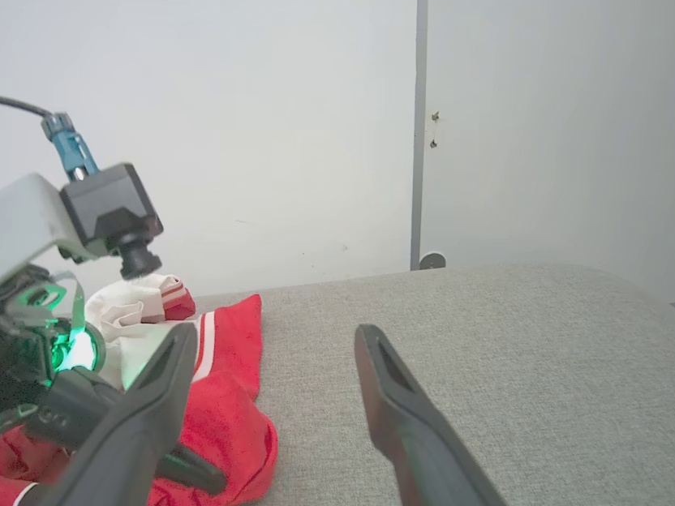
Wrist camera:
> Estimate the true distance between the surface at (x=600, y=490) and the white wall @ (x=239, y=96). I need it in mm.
approximately 545 mm
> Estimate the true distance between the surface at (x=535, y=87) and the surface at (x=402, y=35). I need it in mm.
approximately 222 mm
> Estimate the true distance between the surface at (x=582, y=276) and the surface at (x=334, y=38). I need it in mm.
approximately 406 mm
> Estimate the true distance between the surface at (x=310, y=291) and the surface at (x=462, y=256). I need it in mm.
approximately 403 mm
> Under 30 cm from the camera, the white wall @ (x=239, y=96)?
no
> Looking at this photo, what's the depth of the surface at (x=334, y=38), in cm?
approximately 55.1 cm
